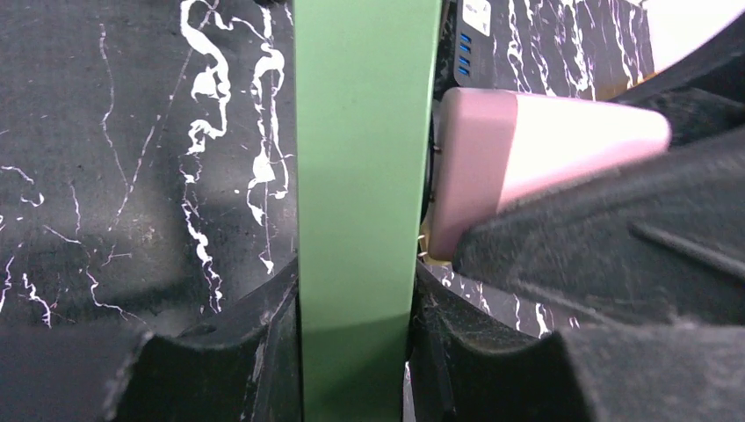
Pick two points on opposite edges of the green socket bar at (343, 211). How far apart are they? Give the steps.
True size ≈ 2.8 cm
Opposite edges: (298, 211), (419, 211)
Apparent size = 419 − 298 = 121 px
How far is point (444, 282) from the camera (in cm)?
33.0
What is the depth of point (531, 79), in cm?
42.6
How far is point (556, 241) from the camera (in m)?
0.078
